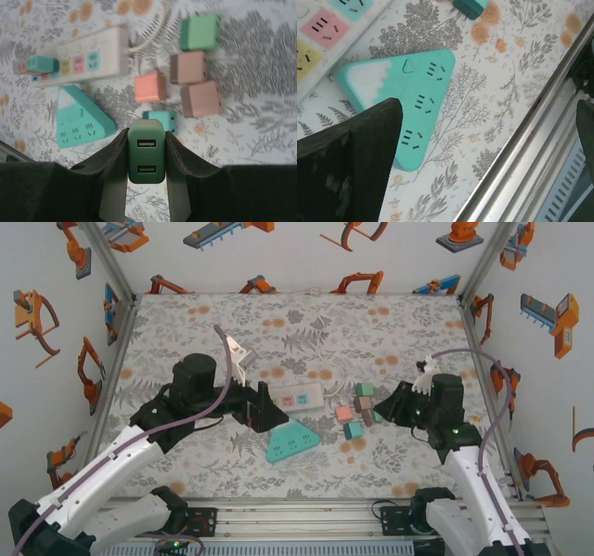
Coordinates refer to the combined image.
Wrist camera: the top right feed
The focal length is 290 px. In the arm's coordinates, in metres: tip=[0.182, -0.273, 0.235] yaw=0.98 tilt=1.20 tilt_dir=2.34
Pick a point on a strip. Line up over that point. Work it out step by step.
Strip: pixel (313, 32)
Going straight down, the gripper lands at: (399, 130)
Offset right in the image ≈ -0.103 m
Offset up in the image ≈ 0.093 m
Image right, in the arm's axes = (cos(yaw), sin(yaw)) = (cos(0.98), sin(0.98)) = (0.557, 0.830)
Image up, in the arm's axes = (-sin(yaw), cos(yaw)) = (-0.830, 0.557)
Move = offset right * image right + offset up * image up = -0.103 * (0.557, 0.830) + 0.093 * (-0.830, 0.557) = (-0.135, -0.034) m
Target = tip + move = (0.182, -0.273) + (-0.135, -0.034) = (0.047, -0.307) m
Length of the move = sqrt((-0.135)^2 + (-0.034)^2) = 0.139 m
Lined up before the move (within 0.02 m)? 0.139 >= 0.02, so no
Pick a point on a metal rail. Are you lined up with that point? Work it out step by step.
Metal rail: pixel (547, 112)
Going straight down, the gripper lands at: (399, 130)
Offset right in the image ≈ 0.229 m
Offset up in the image ≈ 0.037 m
Image right, in the arm's axes = (cos(yaw), sin(yaw)) = (cos(0.98), sin(0.98)) = (0.557, 0.830)
Image up, in the arm's axes = (-sin(yaw), cos(yaw)) = (-0.830, 0.557)
Move = offset right * image right + offset up * image up = 0.229 * (0.557, 0.830) + 0.037 * (-0.830, 0.557) = (0.097, 0.211) m
Target = tip + move = (0.182, -0.273) + (0.097, 0.211) = (0.279, -0.062) m
Length of the move = sqrt(0.097^2 + 0.211^2) = 0.232 m
Lined up (within 0.02 m)? 0.232 >= 0.02, so no
